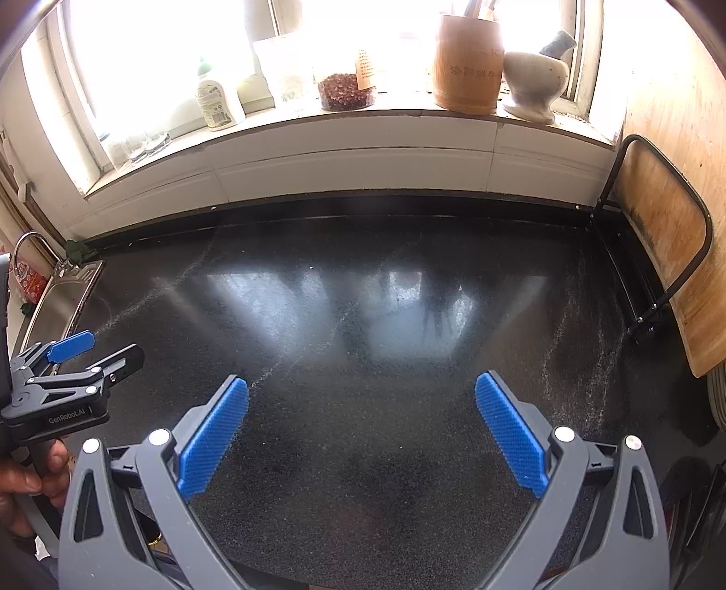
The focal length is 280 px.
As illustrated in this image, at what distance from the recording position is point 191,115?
1.237ft

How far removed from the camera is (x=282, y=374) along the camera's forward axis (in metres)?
0.311

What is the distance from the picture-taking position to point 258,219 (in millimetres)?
468

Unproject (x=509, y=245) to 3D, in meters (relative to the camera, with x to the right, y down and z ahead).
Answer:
(0.224, -0.077, 0.387)

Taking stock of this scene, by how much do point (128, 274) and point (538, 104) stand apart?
0.802m

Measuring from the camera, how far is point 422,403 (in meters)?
0.277

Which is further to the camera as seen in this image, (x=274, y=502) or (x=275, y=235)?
(x=275, y=235)

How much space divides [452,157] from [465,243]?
0.130 m

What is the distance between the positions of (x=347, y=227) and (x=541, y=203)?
326 millimetres

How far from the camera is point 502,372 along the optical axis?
0.284 m

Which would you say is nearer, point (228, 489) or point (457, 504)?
point (457, 504)

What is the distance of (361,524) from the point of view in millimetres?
210

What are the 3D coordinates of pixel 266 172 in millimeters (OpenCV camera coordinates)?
(-154, -196, 405)

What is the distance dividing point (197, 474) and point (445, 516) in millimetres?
252

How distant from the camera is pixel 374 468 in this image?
244mm

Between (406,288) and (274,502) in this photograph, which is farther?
(406,288)

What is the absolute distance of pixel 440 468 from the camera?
0.772ft
